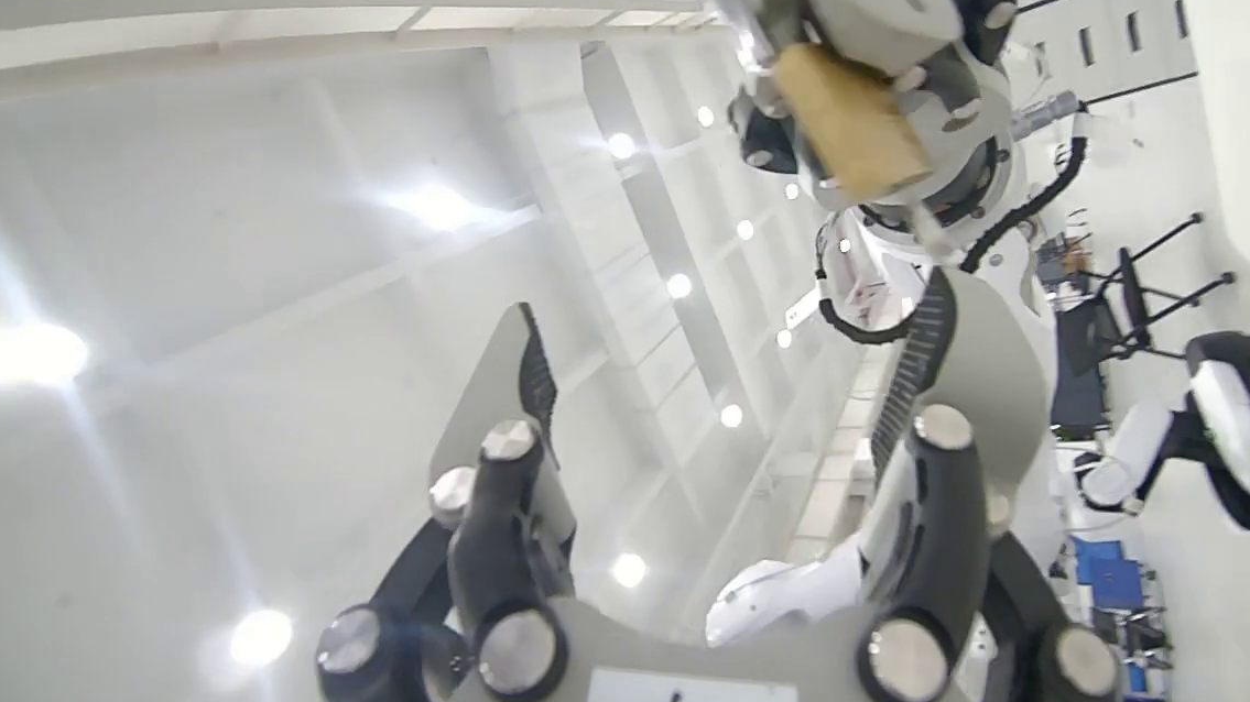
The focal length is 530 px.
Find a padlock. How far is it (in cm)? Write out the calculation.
Location: (851, 122)
Edges: (805, 42), (894, 192)
Span in pixels = √((894 - 805)² + (192 - 42)²) = 174 px
Real span ≈ 3.5 cm
Distance from the camera = focal length · real span / span in pixels = 530 · 3.5 / 174 = 10.7 cm
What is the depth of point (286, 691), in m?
2.254
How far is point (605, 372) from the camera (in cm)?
405.0
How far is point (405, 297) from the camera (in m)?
3.099
